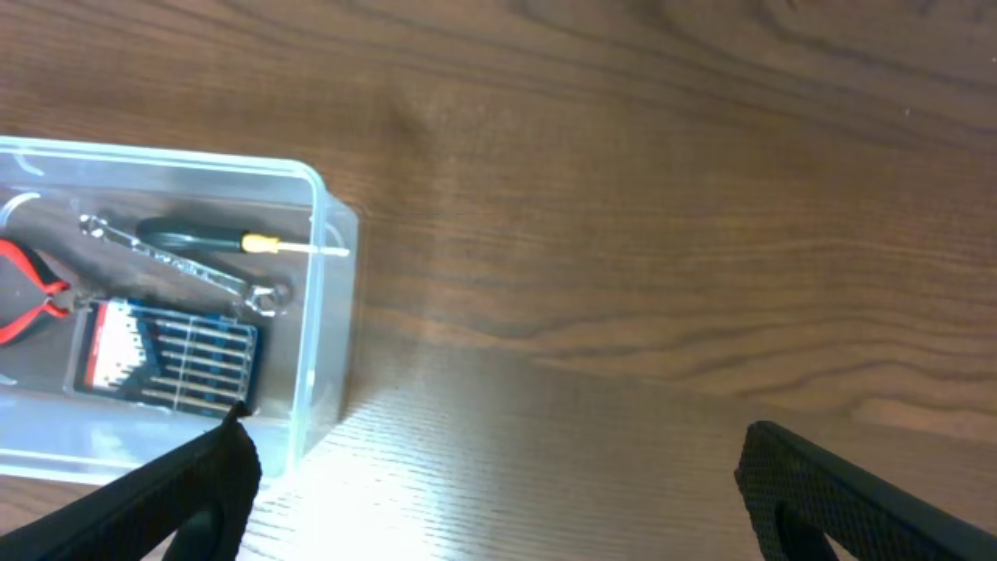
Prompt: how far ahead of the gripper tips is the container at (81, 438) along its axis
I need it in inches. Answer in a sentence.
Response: The axial distance from the jaws to the container at (81, 438) is 8.0 inches.

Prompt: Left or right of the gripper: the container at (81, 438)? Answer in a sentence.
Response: To reach the container at (81, 438), the hand has to go left.

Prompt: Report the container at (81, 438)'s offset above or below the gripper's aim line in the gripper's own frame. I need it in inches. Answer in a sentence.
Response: In the tool frame, the vertical correction needed to align with the container at (81, 438) is 7.2 inches down.

